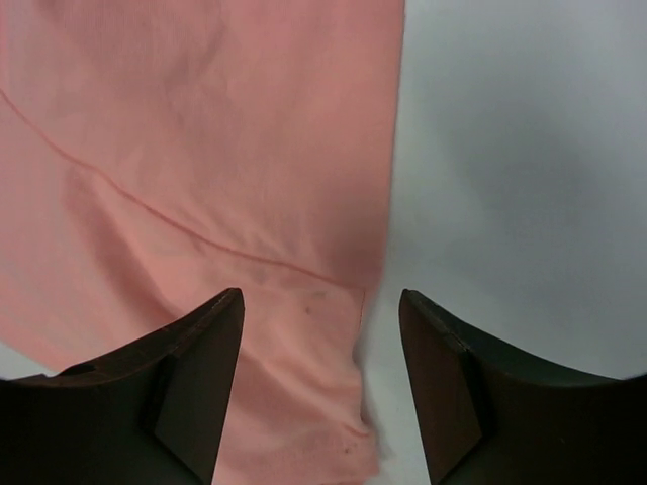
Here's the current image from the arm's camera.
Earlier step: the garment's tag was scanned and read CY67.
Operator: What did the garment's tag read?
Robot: The garment's tag read CY67.
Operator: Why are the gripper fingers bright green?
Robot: They're black, not green.
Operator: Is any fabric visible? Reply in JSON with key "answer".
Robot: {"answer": "yes"}
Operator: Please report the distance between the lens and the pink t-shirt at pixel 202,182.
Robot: 0.189 m
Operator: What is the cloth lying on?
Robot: The cloth is lying on a pale, plain surface.
